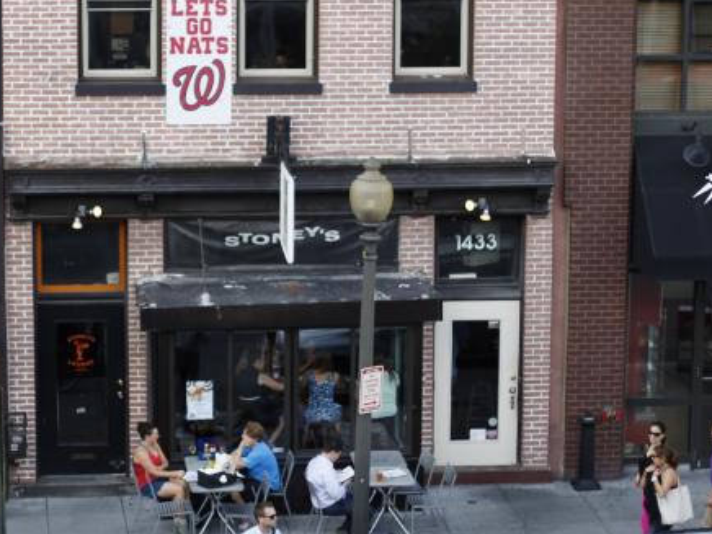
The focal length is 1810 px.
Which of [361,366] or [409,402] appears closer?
[361,366]

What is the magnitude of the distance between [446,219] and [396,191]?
86 centimetres

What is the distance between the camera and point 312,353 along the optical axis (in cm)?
2189

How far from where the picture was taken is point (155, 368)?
2146 cm

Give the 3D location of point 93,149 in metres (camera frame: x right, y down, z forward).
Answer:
(-3.06, -1.37, 21.04)

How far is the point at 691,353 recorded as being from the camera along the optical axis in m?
22.8

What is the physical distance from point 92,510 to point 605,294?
6672 millimetres

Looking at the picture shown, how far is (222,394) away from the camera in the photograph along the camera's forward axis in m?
21.7

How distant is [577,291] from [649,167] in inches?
68.0

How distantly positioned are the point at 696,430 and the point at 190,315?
672 centimetres

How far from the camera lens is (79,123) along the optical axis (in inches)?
826

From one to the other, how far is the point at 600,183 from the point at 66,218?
21.0 ft

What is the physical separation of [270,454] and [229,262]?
279 centimetres

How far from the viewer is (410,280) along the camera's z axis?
2178cm

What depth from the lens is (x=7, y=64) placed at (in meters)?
20.7

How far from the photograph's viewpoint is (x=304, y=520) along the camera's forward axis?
20991 millimetres

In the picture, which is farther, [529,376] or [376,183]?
[529,376]

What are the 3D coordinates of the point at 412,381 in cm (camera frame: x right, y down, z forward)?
(68, 138, 2208)

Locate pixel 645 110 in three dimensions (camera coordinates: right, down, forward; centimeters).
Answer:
(354, -192, 2223)

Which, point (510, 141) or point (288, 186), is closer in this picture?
point (288, 186)

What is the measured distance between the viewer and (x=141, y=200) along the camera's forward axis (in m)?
21.1
